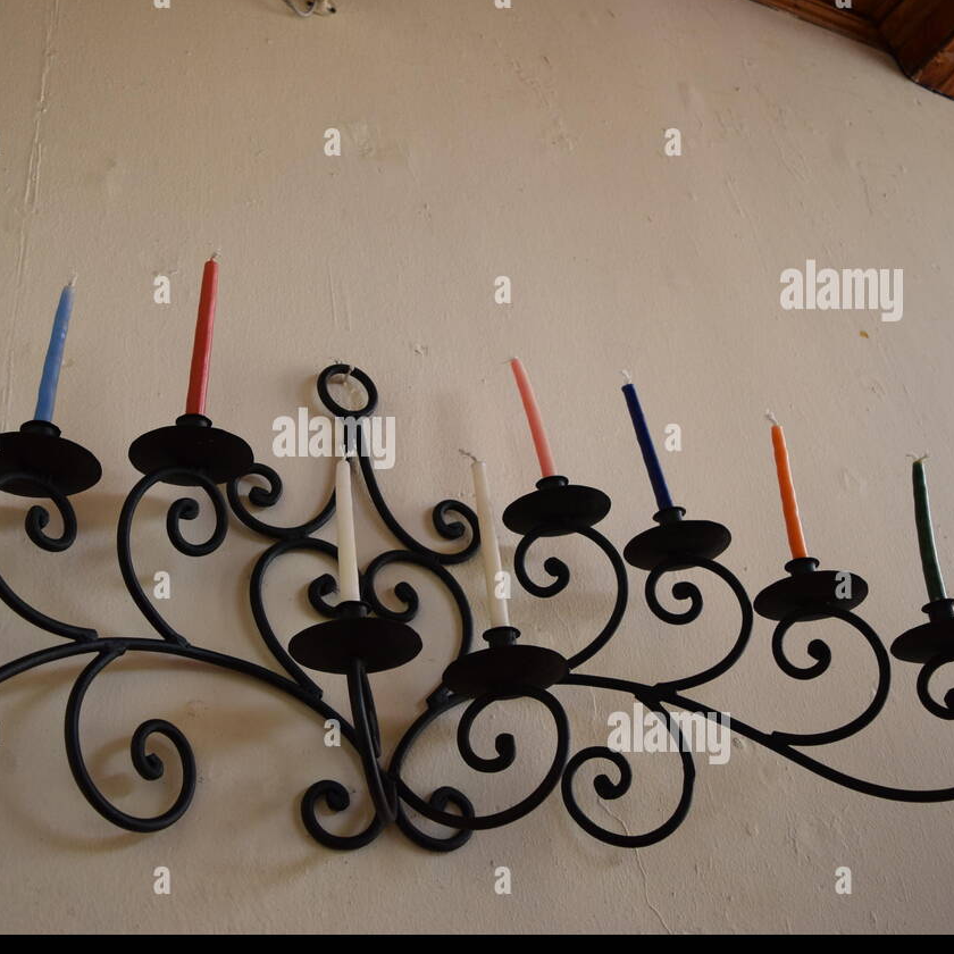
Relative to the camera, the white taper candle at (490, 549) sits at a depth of 1.14 m.
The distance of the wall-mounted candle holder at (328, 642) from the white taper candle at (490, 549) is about 0.17 m.
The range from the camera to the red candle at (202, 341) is 1.11 m.
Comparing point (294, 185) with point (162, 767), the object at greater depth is point (294, 185).
